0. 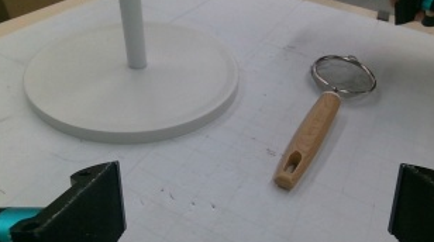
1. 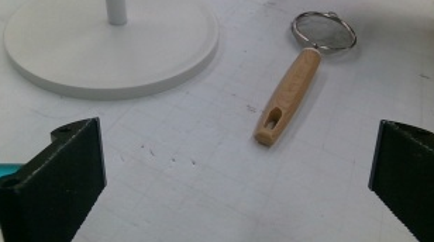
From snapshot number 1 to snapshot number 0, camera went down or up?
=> up
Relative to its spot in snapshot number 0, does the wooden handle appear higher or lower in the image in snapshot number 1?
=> higher
